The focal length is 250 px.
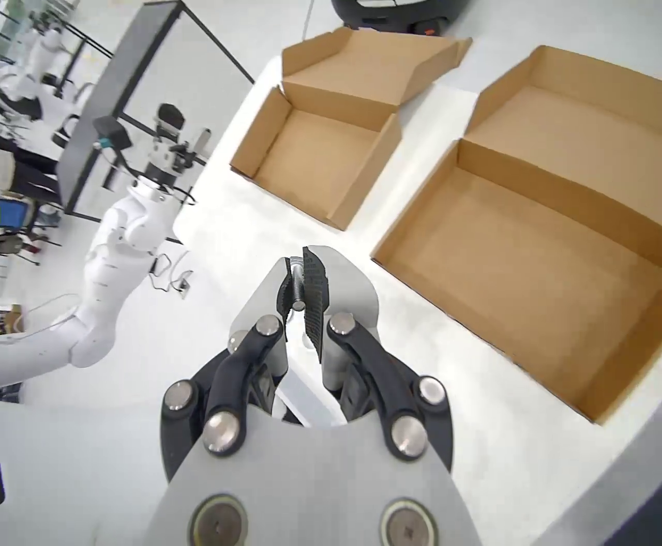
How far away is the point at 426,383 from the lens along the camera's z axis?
7.1 centimetres

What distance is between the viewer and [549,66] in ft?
1.142

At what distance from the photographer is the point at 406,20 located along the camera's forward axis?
108.8 cm

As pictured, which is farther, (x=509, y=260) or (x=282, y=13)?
(x=282, y=13)

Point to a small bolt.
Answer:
(296,284)

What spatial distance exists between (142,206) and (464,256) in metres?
0.571

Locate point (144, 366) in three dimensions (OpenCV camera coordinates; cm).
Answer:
(-129.5, 75.4, 183.2)

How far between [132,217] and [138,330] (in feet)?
6.336

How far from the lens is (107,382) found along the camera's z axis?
2.037 meters

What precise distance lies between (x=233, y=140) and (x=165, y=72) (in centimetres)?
29.6

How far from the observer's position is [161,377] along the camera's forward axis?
1717mm

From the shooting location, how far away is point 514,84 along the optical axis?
0.352 metres

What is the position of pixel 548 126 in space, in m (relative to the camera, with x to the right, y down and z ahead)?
(0.334, -0.201, 0.325)

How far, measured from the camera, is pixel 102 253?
456 millimetres

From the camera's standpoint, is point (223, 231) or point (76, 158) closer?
point (223, 231)

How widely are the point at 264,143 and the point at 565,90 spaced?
0.579 m

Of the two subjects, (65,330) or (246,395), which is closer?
(246,395)

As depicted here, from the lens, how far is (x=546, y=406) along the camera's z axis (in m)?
0.296
